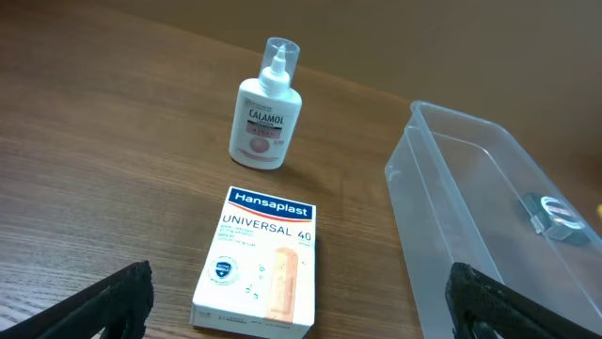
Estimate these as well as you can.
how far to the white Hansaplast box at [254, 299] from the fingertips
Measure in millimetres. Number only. 124
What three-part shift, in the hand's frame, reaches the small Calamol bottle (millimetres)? 31 left, 3 up, 215 forward
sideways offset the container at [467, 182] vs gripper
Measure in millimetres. 217 right
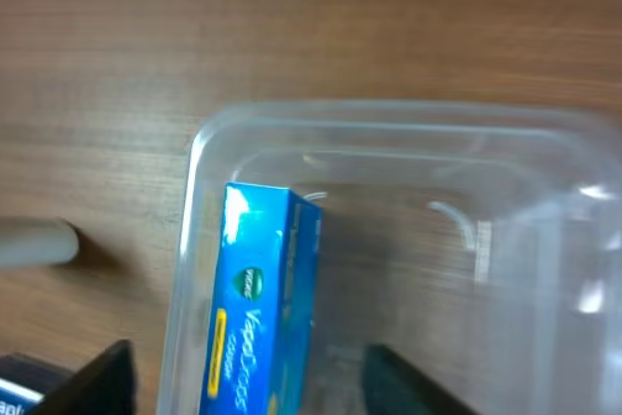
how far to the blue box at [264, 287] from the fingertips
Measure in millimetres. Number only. 52
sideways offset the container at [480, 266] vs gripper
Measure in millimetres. 114 right
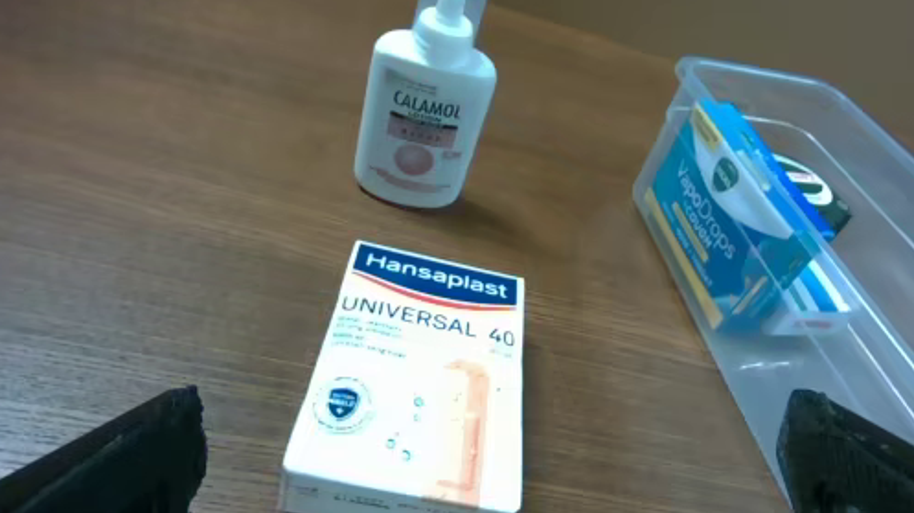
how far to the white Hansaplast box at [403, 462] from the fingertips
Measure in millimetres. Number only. 124
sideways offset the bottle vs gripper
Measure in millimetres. 31 left
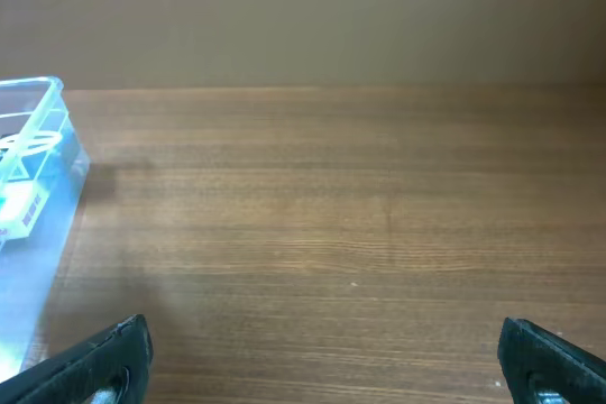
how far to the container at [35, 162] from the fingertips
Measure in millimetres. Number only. 373
